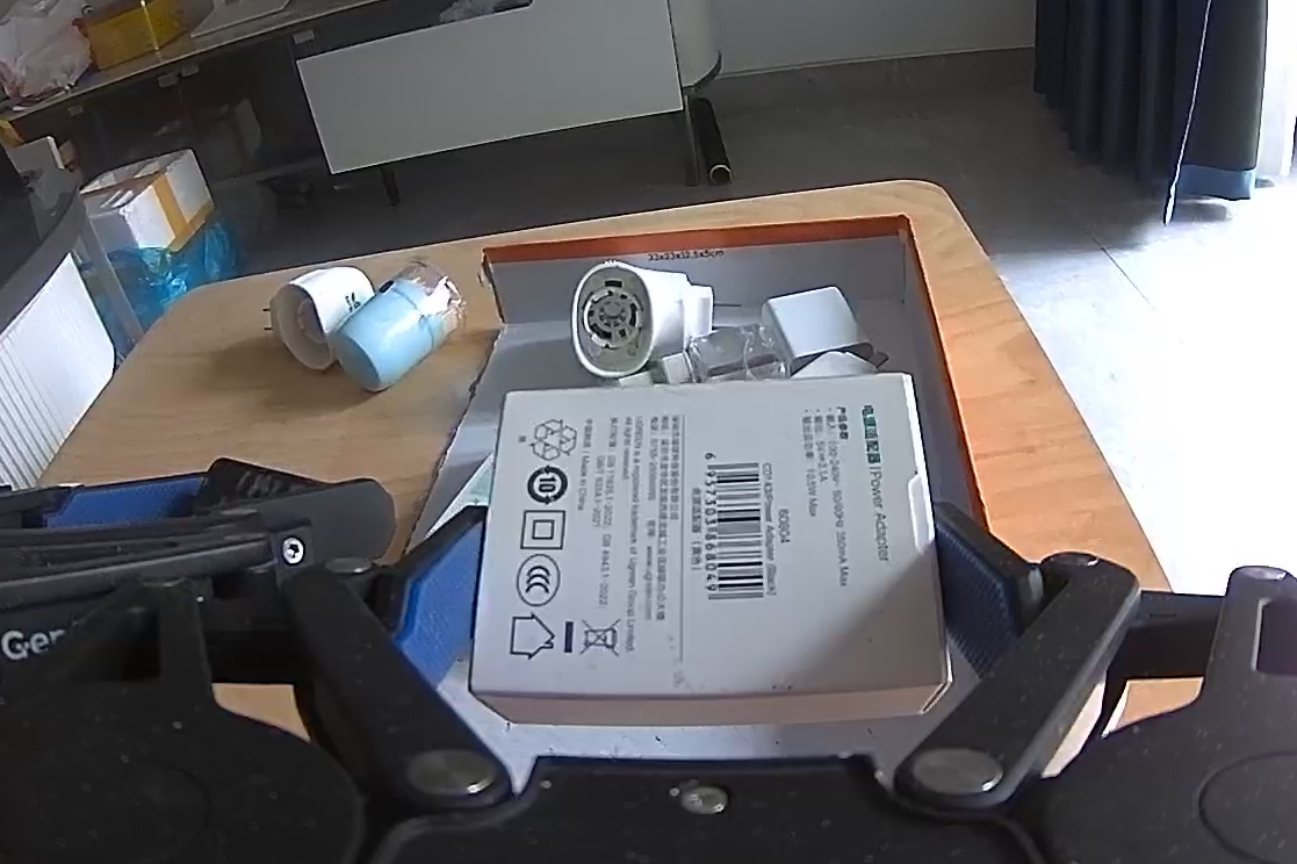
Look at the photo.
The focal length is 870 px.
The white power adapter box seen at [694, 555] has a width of 64 millimetres.
